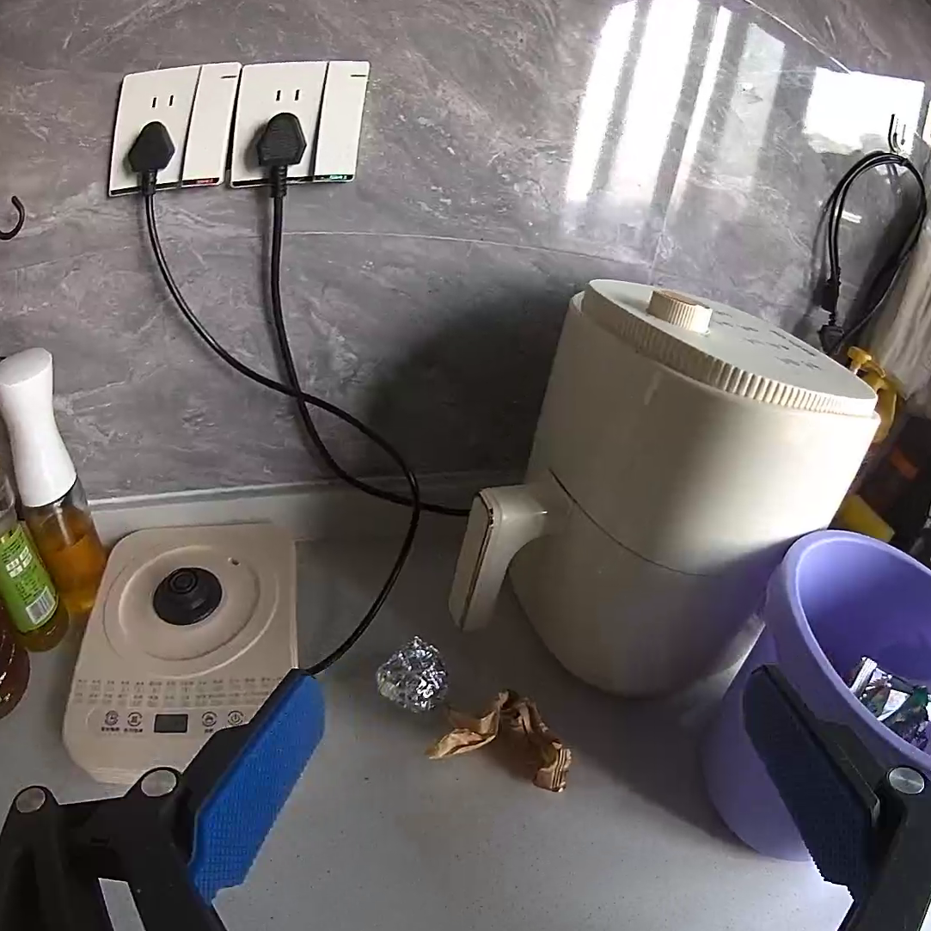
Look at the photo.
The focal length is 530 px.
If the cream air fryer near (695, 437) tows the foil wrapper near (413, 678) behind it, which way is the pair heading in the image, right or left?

right

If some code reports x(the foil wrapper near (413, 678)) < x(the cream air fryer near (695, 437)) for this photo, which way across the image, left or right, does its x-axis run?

right

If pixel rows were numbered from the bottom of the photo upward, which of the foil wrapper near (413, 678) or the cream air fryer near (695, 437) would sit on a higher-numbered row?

the cream air fryer

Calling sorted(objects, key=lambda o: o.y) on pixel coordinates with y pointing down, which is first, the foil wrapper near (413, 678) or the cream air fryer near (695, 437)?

the cream air fryer

